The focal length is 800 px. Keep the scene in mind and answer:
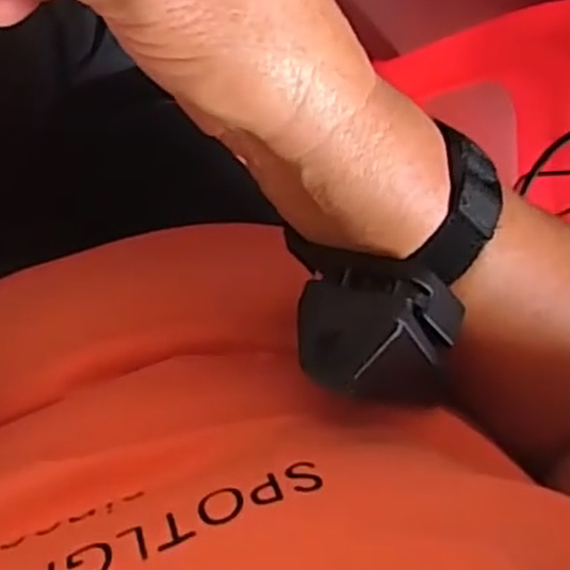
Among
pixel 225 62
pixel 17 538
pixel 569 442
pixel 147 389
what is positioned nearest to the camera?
pixel 225 62

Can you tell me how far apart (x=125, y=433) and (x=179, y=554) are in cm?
6.1

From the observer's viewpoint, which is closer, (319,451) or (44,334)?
(319,451)

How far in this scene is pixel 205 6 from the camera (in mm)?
188

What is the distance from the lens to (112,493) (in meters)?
0.23

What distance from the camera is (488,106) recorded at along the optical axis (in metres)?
0.74

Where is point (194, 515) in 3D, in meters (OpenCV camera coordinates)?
(-0.023, 0.057, 0.211)

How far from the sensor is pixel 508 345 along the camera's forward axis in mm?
286

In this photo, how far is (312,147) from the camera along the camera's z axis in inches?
8.70

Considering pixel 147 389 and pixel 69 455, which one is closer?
pixel 69 455

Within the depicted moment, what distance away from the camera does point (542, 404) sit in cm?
30.5

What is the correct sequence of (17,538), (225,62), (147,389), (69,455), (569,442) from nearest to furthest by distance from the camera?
(225,62) → (17,538) → (69,455) → (147,389) → (569,442)

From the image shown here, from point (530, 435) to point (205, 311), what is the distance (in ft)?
0.43

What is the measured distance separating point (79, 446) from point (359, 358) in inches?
3.61

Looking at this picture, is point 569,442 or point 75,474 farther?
point 569,442

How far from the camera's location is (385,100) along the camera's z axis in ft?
0.76

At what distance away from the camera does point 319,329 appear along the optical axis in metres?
0.24

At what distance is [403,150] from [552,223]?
8.6 cm

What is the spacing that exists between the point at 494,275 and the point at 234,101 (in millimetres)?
113

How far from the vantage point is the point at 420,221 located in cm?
24.4

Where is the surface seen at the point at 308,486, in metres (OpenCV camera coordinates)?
(0.006, 0.050, 0.214)

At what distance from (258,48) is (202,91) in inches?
0.71

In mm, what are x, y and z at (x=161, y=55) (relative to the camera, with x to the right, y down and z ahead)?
(-31, -57, 194)
